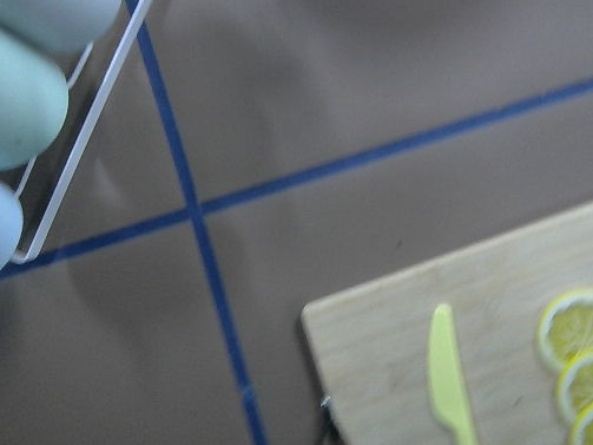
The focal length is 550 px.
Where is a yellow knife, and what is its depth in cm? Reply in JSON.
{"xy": [449, 397], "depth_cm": 37.3}
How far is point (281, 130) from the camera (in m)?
0.399
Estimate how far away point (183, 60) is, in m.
0.402
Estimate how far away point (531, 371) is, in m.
0.374
